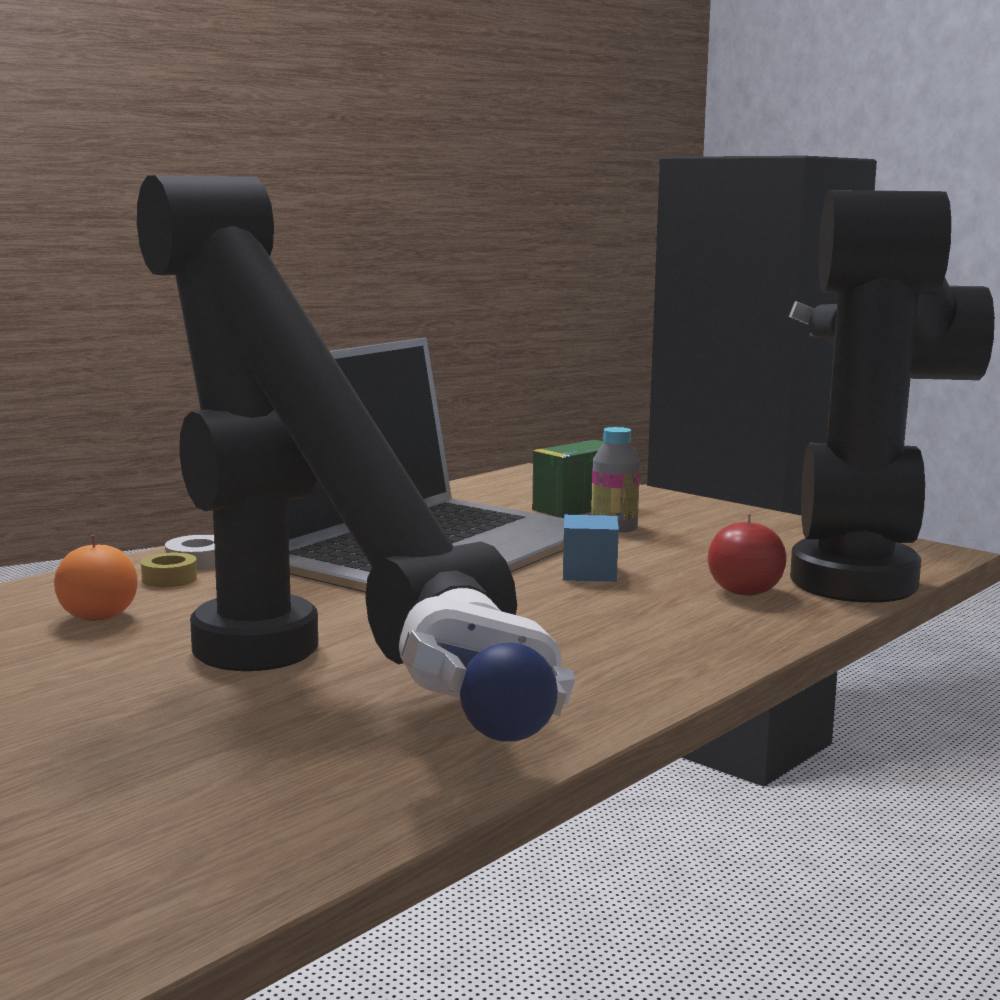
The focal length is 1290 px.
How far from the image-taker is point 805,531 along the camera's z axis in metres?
1.227

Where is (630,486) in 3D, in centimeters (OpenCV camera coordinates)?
(14.3, -1.5, 140.9)

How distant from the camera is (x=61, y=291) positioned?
3.960 meters

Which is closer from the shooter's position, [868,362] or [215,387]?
[215,387]

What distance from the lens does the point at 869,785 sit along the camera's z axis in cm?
262.1

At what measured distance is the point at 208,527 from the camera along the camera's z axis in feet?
14.302

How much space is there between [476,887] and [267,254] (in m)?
1.493

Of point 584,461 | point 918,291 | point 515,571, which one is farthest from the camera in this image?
point 584,461

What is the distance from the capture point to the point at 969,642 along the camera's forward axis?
11.351ft

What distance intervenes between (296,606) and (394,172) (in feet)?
11.801

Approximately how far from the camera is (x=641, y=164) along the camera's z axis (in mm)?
4930

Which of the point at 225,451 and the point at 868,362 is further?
the point at 868,362

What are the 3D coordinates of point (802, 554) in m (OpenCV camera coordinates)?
(0.286, 0.051, 1.217)

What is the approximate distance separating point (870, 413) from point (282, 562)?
54.2cm

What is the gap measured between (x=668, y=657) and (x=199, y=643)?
0.373 m

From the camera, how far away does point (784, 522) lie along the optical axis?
1.469 metres

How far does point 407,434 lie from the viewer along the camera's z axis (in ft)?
4.777

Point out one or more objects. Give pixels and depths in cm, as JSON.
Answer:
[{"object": "bottle", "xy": [616, 479], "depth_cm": 140.3}]
